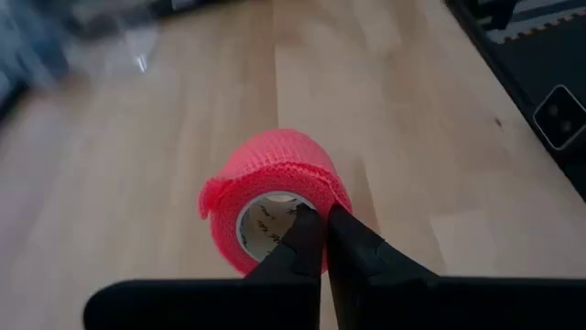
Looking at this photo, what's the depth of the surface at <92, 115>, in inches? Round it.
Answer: About 18in
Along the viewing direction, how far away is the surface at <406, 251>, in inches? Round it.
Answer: About 10in
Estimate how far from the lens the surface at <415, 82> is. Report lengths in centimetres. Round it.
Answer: About 35cm
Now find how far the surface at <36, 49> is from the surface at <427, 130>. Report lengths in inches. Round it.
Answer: About 25in
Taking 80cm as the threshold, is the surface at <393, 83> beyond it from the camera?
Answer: No
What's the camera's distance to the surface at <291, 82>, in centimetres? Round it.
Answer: About 39cm
